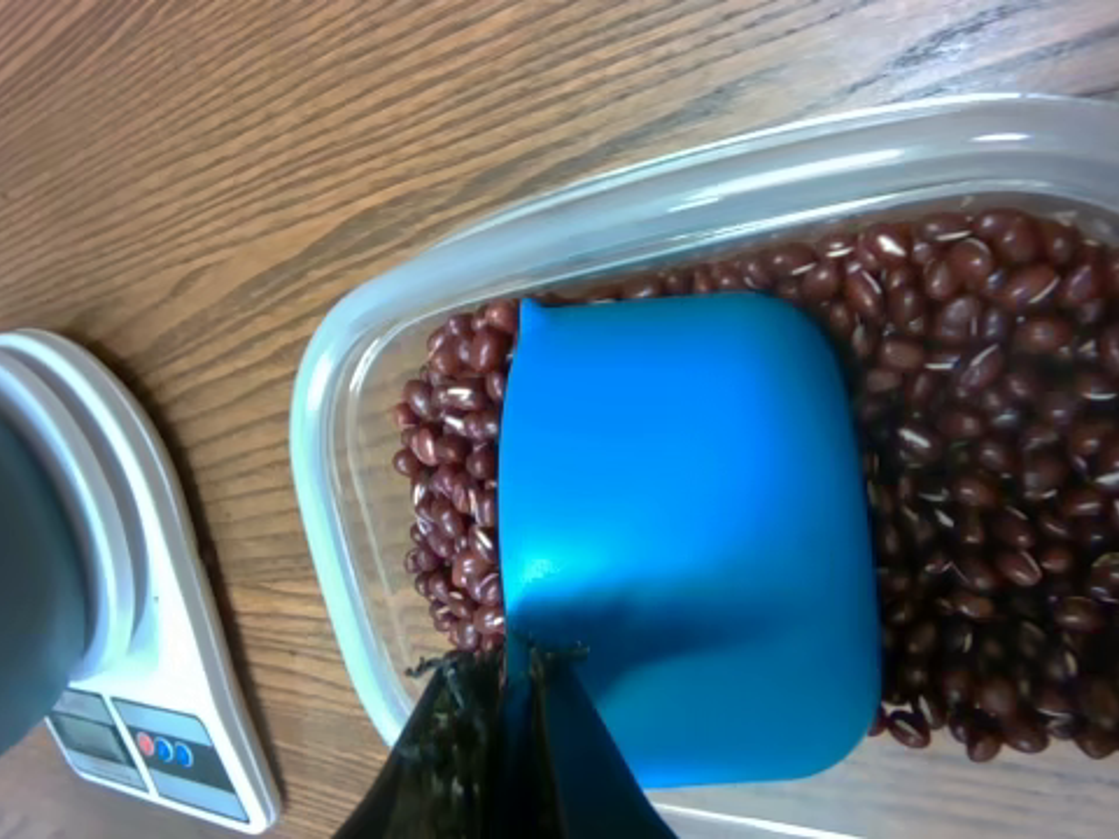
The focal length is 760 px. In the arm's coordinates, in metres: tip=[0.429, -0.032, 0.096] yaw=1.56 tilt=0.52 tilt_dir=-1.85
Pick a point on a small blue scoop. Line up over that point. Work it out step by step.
Small blue scoop: pixel (688, 562)
Where the gripper would land: (580, 629)
Error right in the picture ≈ 0.013 m
Error up in the picture ≈ 0.010 m
Picture right, in the arm's axes = (cos(yaw), sin(yaw)) = (cos(1.56), sin(1.56)) = (0.011, 1.000)
Picture up, in the arm's axes = (-sin(yaw), cos(yaw)) = (-1.000, 0.011)
Move = error right × picture right + error up × picture up = 0.013 × (0.011, 1.000) + 0.010 × (-1.000, 0.011) = (-0.010, 0.013) m
New position = tip + move = (0.429, -0.032) + (-0.010, 0.013) = (0.419, -0.019) m
Length of the move = √((-0.010)² + 0.013²) = 0.016 m
Lined up already (within 0.02 m)? 0.016 < 0.02, so yes
